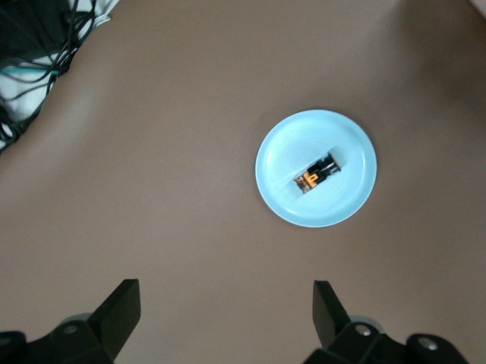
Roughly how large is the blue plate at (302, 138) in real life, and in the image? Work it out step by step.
Actual span ~ 18.6 cm
Edge pixels: (256, 168), (376, 168)
Apparent span = 376 - 256 = 120 px
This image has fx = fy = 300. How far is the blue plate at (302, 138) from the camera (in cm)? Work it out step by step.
Distance from the camera = focal length * actual span / apparent span = 300 * 18.6 / 120 = 46.5 cm
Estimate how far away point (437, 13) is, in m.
0.412
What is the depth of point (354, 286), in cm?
50.7
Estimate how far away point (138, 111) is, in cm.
51.0
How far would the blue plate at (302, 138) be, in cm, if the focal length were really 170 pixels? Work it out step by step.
Distance from the camera = focal length * actual span / apparent span = 170 * 18.6 / 120 = 26.4 cm
